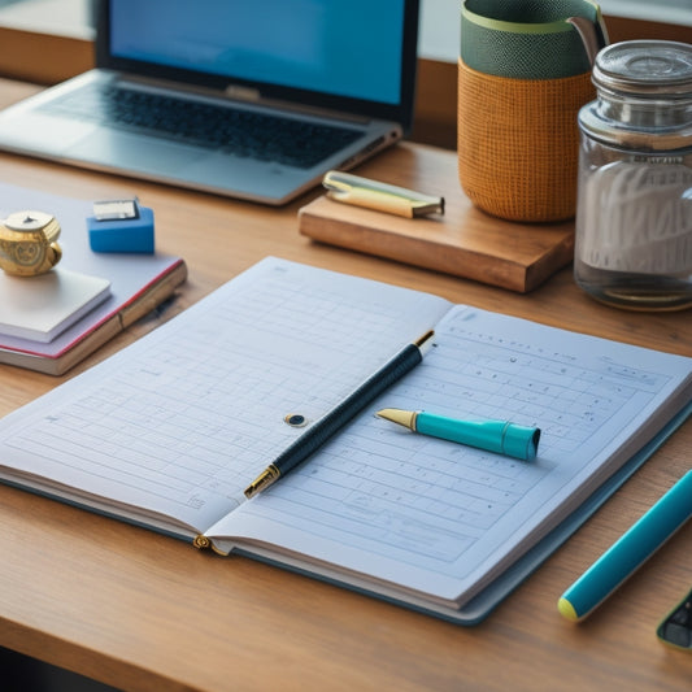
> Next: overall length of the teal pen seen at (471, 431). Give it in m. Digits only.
0.084
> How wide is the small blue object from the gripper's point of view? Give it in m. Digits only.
0.040
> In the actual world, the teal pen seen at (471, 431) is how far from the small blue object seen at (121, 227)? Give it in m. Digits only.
0.287
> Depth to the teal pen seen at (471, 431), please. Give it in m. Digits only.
0.961
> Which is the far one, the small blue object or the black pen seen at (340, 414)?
small blue object
